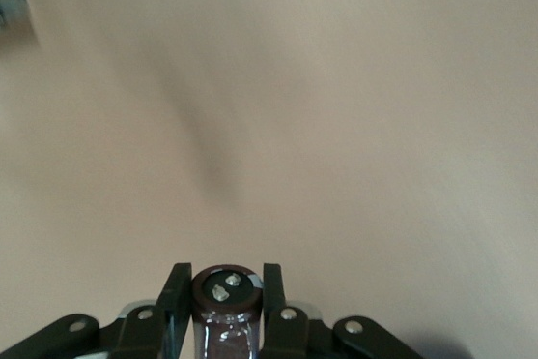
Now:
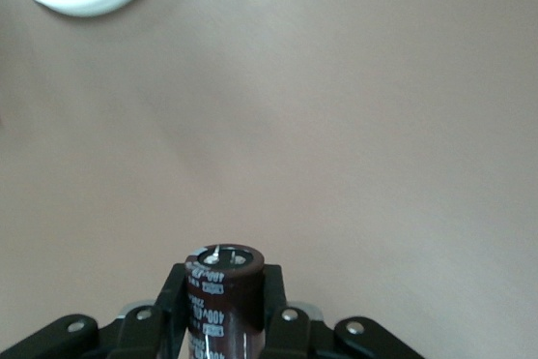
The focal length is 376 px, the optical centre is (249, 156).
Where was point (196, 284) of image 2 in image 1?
moved
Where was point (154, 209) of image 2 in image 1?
[214, 151]
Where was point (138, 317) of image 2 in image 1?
on the gripper
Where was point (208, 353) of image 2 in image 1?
moved
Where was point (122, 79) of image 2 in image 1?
out of view
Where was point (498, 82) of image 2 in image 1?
out of view
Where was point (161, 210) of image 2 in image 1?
[223, 153]
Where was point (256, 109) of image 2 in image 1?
[348, 34]
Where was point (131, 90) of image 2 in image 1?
[190, 5]
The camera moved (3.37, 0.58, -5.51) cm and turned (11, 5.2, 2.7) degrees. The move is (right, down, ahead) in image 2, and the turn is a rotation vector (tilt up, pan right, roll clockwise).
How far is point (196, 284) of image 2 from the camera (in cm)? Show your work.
In image 1: it moved, so can't triangulate
Depth ≈ 13.3 cm
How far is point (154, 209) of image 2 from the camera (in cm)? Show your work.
In image 1: (214, 151)
Lens distortion: small
Corrected for the turn = (214, 151) rotated by (-11, -5.2, -2.7) degrees = (180, 227)
Disparity in x = 180 - 154 = 26 px
Pixels from centre = 180 - 249 = -69 px
Depth = (focal length * move right - pixels from centre * move ahead) / disparity = (376 * 3.37 - (-69) * (-5.51)) / 26 = (1267.12 - 380.19) / 26 = 886.93 / 26 = 34.1 cm
